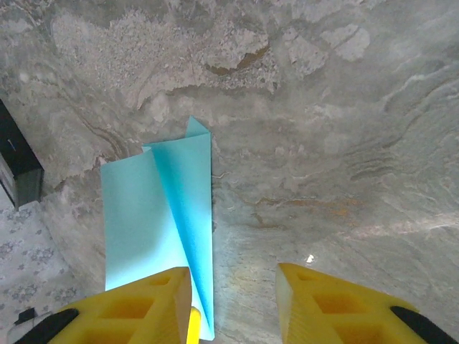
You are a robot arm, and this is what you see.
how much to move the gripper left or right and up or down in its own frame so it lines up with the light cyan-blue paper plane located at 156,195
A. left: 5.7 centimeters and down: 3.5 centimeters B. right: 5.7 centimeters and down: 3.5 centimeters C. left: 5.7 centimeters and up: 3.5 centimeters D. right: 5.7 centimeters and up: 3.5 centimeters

A. left: 5.7 centimeters and down: 3.5 centimeters

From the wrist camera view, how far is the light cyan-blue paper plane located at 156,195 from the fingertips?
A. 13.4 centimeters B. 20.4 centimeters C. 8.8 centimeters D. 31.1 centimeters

A. 13.4 centimeters

